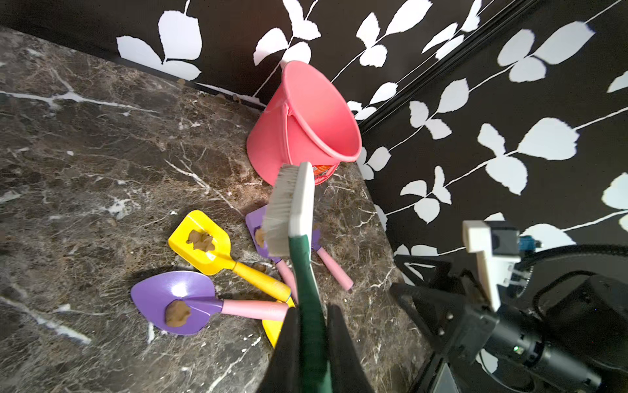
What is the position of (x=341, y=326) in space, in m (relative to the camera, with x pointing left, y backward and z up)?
(-0.012, -0.079, -0.046)

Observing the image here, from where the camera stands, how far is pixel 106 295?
24.9cm

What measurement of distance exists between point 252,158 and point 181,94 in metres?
0.17

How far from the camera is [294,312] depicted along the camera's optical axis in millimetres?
86

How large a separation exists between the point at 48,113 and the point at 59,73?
0.07 meters

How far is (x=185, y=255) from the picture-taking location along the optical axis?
1.005 ft

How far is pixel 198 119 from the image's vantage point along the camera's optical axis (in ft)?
1.42

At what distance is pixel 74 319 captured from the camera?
226 mm

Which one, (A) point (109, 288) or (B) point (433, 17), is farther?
(B) point (433, 17)

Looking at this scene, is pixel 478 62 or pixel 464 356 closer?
pixel 464 356

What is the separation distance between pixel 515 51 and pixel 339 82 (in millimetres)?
481

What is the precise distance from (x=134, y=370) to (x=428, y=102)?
91.2 cm

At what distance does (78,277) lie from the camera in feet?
0.79

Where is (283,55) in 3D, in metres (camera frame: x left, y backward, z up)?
(0.059, -0.509, 0.291)

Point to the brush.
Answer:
(292, 204)

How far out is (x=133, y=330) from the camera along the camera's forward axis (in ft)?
0.83

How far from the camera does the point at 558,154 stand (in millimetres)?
545

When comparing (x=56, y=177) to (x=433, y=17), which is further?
(x=433, y=17)
